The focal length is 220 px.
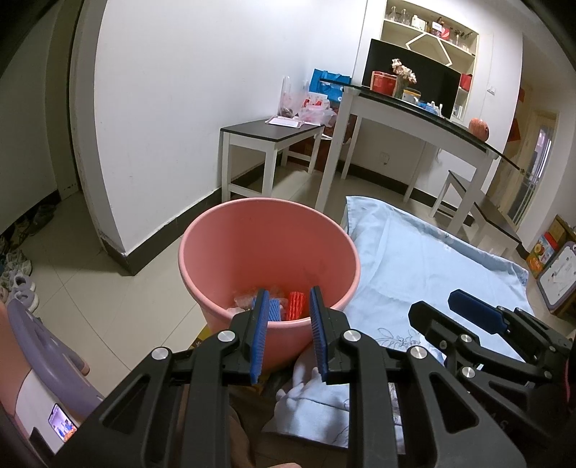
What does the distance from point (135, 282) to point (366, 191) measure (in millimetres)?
1705

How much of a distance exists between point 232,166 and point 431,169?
1.660m

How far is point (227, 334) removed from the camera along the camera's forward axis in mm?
78

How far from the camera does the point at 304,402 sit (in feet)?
0.487

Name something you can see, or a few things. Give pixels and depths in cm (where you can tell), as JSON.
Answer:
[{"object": "light-blue flowered cloth", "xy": [413, 259], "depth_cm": 34.8}, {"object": "red foam net", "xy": [296, 304]}, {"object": "clear wrapper", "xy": [244, 299]}, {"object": "pink bucket", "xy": [268, 252], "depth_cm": 38.6}, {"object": "low bench", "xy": [270, 131], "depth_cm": 103.0}]

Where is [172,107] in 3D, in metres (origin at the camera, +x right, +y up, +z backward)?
(-0.429, 0.477, -0.632)

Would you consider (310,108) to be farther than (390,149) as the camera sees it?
No

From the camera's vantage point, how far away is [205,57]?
2.041 ft

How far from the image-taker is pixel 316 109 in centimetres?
138.6

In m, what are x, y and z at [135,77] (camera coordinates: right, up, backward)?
(-0.473, 0.489, -0.418)

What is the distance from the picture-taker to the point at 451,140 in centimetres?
58.5

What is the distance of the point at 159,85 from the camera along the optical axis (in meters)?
0.521

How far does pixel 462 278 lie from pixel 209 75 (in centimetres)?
108.4

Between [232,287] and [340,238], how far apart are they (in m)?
0.230

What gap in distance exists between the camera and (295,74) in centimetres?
136.3

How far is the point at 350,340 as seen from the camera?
0.071 metres

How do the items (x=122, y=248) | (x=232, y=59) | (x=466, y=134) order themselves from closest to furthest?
(x=466, y=134)
(x=122, y=248)
(x=232, y=59)

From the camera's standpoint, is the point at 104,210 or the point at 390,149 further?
the point at 390,149
